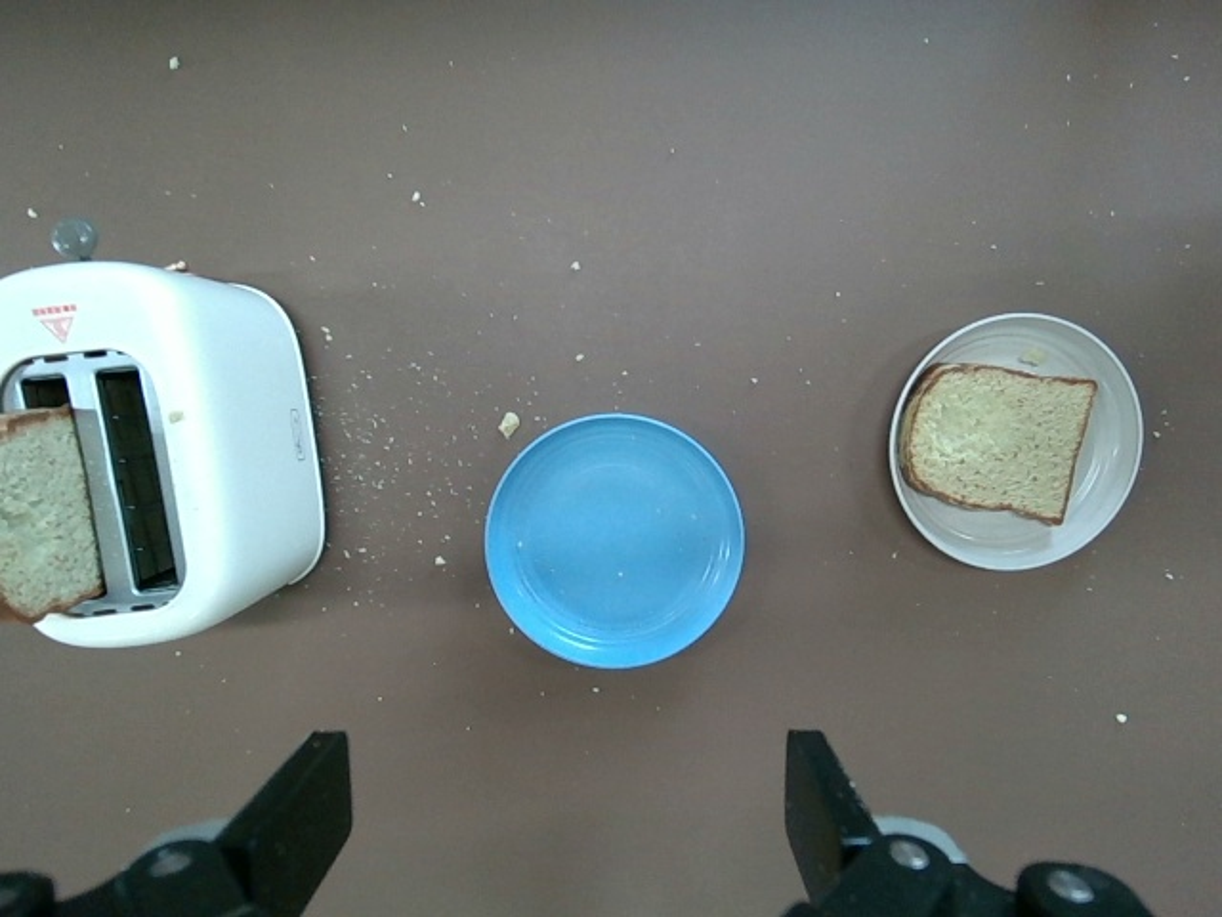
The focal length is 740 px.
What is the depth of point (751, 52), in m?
0.552
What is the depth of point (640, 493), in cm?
58.0
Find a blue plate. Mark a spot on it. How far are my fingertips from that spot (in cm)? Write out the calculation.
Where the fingertips would meet: pixel (570, 746), depth ≈ 16.4 cm
Blue plate: pixel (613, 539), depth ≈ 58.5 cm
Ahead = object depth - fingertip depth = 58.5 - 16.4 = 42.1 cm
Right of the fingertips ≈ 0.8 cm
Down from the fingertips ≈ -0.5 cm
Total distance = √(ahead² + right² + down²) = √(42.1² + 0.8² + (-0.5)²) = 42.1 cm
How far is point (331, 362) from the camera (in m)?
0.571
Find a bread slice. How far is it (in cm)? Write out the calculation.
Position in the image: (990, 434)
Edge pixels: (904, 417), (1078, 453)
Size in the image = √((1078 - 904)² + (453 - 417)²) = 178 px
Real size ≈ 13.8 cm
Depth = focal length · real size / size in the image = 740 · 13.8 / 178 = 57.4 cm
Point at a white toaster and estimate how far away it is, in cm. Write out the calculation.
Position in the image: (176, 367)
Edge pixels: (133, 264), (190, 633)
Size in the image = √((190 - 133)² + (633 - 264)²) = 373 px
Real size ≈ 21.2 cm
Depth = focal length · real size / size in the image = 740 · 21.2 / 373 = 42.1 cm
